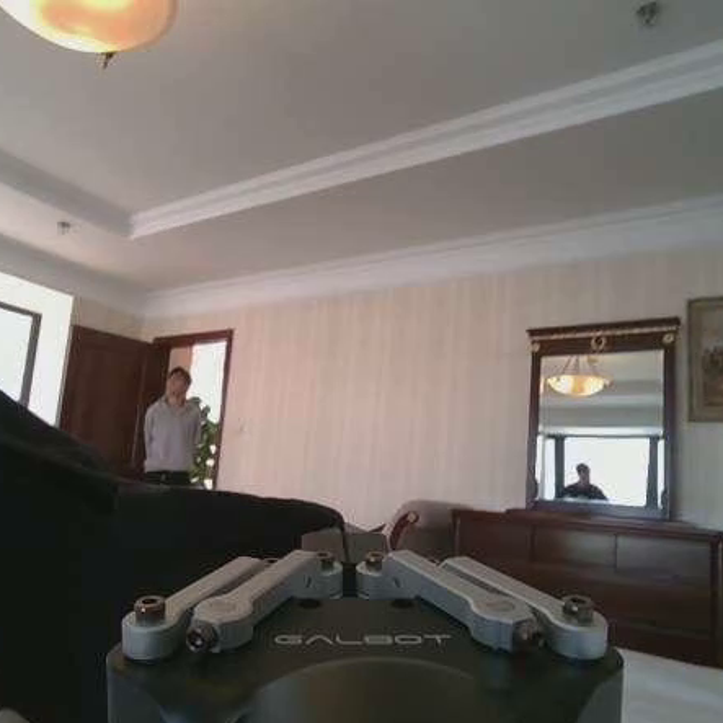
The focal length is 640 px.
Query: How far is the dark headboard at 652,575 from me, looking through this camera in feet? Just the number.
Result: 8.6
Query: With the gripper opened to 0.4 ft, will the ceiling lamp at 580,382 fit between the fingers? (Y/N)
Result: N.
